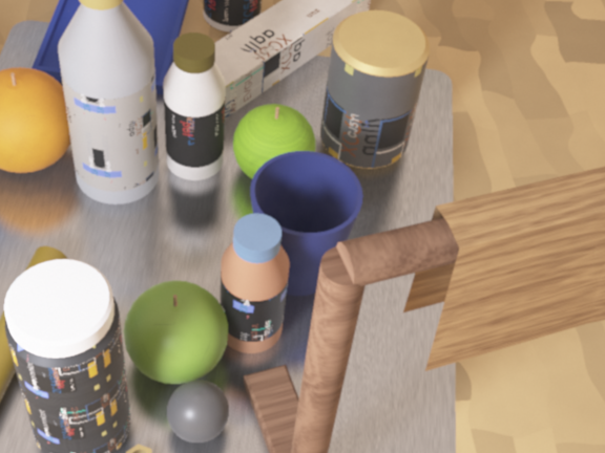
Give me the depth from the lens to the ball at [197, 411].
Roughly 62.3 cm from the viewpoint.

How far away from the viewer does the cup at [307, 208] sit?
I'd say 73.7 cm.

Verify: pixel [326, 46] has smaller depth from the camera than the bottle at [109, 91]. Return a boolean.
false

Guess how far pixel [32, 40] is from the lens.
Roughly 87.7 cm.

